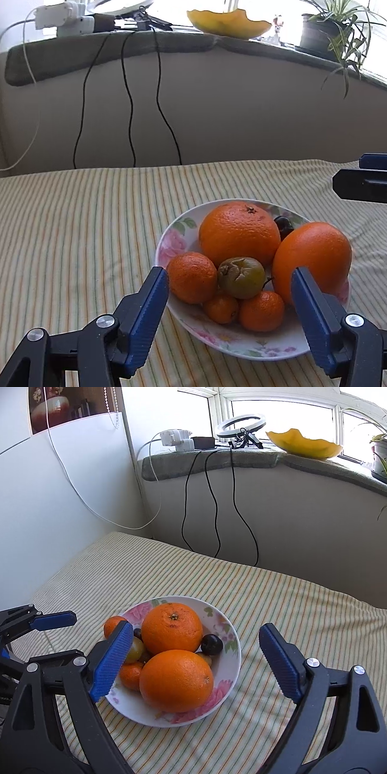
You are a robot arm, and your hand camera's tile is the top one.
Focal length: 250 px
(1) Measure the width of the greenish fruit seen at (241, 277) from the image. No need to be exact. Spell it out.
Solution: thirty-six millimetres
(2) how far away is the greenish fruit seen at (241, 277) from the camera in this shot
No need to be exact. Spell it out.
Solution: one hundred seventy-one millimetres
